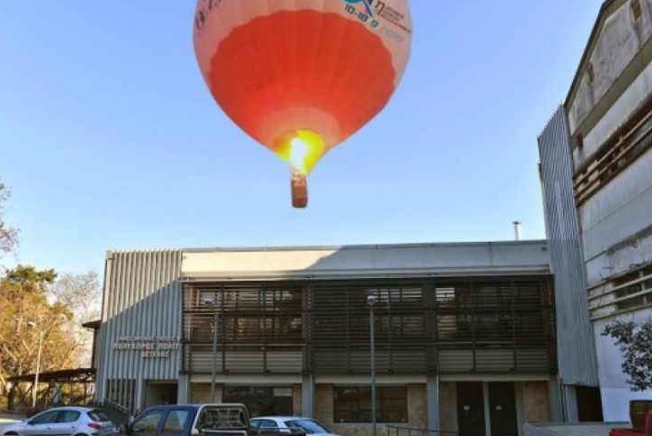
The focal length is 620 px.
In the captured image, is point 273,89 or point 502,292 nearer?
point 273,89

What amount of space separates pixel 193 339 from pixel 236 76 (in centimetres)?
2443

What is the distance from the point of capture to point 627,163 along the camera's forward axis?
21409 mm

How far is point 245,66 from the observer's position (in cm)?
946

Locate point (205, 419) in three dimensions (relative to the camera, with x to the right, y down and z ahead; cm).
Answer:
(-218, 363, 1112)

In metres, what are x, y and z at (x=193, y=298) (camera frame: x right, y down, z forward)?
(-6.96, 4.23, 32.40)

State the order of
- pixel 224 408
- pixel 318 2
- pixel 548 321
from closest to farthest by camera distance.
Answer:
pixel 318 2 < pixel 224 408 < pixel 548 321

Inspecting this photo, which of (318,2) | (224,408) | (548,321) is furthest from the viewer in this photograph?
(548,321)

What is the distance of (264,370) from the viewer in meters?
30.9

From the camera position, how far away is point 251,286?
105ft

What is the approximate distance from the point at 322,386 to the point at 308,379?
97 centimetres

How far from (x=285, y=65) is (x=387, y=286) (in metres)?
22.9

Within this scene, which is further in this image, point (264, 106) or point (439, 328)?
point (439, 328)

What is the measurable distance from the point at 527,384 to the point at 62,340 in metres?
39.4

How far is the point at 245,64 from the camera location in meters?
9.45

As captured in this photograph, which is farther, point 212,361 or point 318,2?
point 212,361

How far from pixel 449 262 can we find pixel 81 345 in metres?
40.4

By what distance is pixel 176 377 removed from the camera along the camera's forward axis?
3179cm

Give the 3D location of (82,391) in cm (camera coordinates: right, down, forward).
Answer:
(-2394, 1707, 6025)

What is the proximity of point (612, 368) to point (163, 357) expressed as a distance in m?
21.2

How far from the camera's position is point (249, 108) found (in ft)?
32.5

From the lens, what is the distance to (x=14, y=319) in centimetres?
4983

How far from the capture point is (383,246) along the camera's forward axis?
31732 mm
